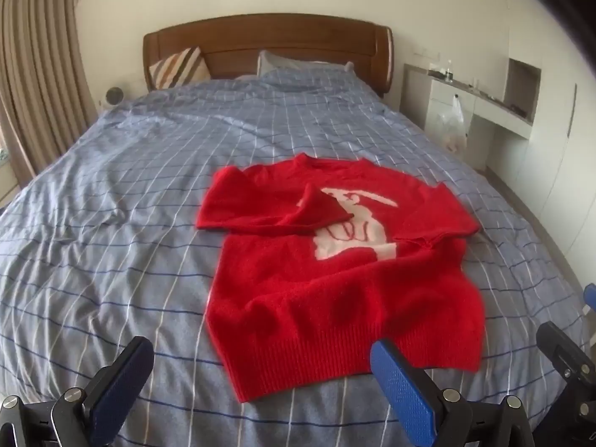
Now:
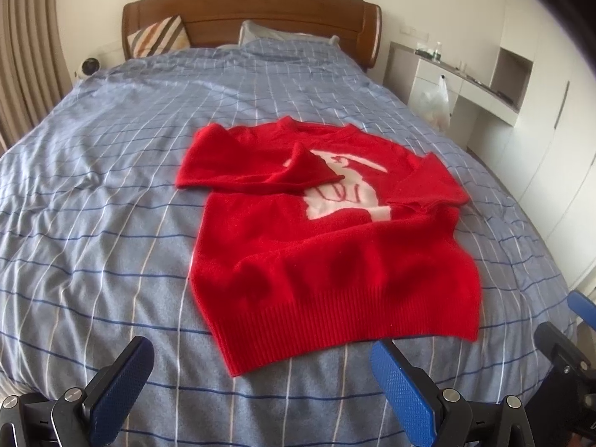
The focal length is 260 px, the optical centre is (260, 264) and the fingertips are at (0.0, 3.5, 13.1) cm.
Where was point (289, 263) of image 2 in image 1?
[295, 303]
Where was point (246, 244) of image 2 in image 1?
[257, 285]
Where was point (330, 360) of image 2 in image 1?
[330, 391]
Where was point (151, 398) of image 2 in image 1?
[168, 418]
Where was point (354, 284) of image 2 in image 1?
[355, 322]
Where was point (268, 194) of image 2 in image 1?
[281, 236]
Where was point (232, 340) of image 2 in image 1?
[241, 371]
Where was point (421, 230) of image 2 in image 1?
[425, 266]
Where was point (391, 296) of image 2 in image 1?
[391, 332]
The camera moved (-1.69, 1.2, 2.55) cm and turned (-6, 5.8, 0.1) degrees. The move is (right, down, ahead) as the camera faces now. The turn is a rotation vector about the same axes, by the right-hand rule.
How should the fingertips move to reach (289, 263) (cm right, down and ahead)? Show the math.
Same point in image 1: (295, 303)
Lens distortion: small
Corrected for the turn = (295, 303) rotated by (6, -5.8, -0.1) degrees = (268, 275)
Shift in x = 268 - 289 = -21 px
Pixels from centre = 268 - 260 = 8 px
Depth = (focal length · move right - pixels from centre · move ahead) / shift = (260 · (-1.69) - 8 · 2.55) / (-21) = (-439.4 - 20.4) / (-21) = -459.8 / (-21) = 21.9 cm
Right of the camera = (x - centre x) · depth / focal length = (289 - 260) · 21.9 / 260 = 2.4 cm
Down from the camera = (y - centre y) · depth / focal length = (263 - 264) · 21.9 / 260 = -0.1 cm
From the fingertips = (right, down, depth) - fingertips = (2.4, -0.1, 21.9) - (0.0, 3.5, 13.1) = (2.4, -3.6, 8.8) cm
Would closing now pinch that exact spot? no
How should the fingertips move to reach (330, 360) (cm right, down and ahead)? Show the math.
Same point in image 1: (330, 391)
Lens distortion: too large to triangulate
Depth by eye ≈ 20.4 cm
Right of the camera ≈ 6.0 cm
Down from the camera ≈ 8.2 cm
From the fingertips = (right, down, depth) - fingertips = (6.0, 8.2, 20.4) - (0.0, 3.5, 13.1) = (6.0, 4.7, 7.3) cm
Would closing now pinch that exact spot? no
